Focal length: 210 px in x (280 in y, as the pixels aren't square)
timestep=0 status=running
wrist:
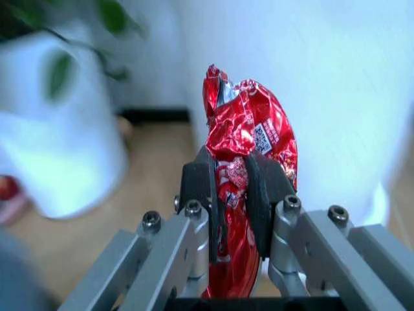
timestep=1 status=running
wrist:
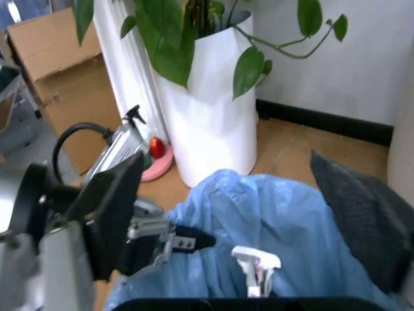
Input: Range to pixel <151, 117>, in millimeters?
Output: 963
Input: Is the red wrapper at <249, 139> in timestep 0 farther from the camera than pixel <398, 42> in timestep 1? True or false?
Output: false
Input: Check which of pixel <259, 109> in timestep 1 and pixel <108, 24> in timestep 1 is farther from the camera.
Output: pixel <259, 109> in timestep 1
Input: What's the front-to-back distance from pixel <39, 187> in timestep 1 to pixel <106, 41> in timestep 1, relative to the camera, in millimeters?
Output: 707
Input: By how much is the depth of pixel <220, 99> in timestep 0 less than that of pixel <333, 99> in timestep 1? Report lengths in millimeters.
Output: 684
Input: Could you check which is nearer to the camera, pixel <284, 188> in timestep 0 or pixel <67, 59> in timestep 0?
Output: pixel <284, 188> in timestep 0
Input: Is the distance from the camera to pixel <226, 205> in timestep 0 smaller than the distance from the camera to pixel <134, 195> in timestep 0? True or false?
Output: true
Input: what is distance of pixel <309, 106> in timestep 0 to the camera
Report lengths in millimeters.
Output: 237
